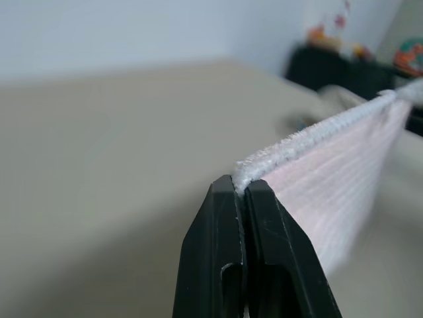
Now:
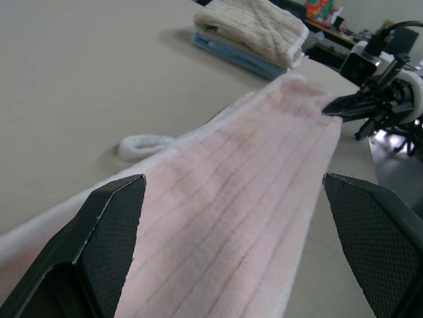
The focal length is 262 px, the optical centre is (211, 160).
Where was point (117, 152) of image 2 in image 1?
hidden
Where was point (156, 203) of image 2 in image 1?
hidden
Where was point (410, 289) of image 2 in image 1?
on the gripper
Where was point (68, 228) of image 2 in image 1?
on the gripper
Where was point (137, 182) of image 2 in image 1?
on the gripper
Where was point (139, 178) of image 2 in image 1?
on the gripper
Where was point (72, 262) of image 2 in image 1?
on the gripper
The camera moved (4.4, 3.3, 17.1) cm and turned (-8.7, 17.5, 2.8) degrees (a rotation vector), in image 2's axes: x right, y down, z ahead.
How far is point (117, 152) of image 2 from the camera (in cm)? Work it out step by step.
Match in image 1: hidden, so can't triangulate
Estimated depth ≈ 18.2 cm
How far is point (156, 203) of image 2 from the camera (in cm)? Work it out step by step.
Match in image 1: hidden, so can't triangulate
Estimated depth ≈ 14.9 cm
